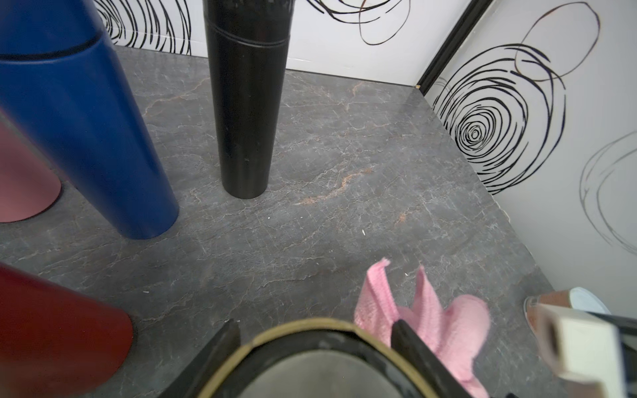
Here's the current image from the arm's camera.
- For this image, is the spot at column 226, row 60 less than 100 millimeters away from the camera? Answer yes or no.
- No
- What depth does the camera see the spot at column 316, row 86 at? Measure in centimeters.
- 50 centimeters
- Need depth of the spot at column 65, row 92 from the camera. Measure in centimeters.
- 12 centimeters
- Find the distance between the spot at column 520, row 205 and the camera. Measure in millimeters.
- 482 millimeters
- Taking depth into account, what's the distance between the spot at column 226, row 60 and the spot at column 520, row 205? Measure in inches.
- 24 inches
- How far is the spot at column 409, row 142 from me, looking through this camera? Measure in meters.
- 0.49 meters
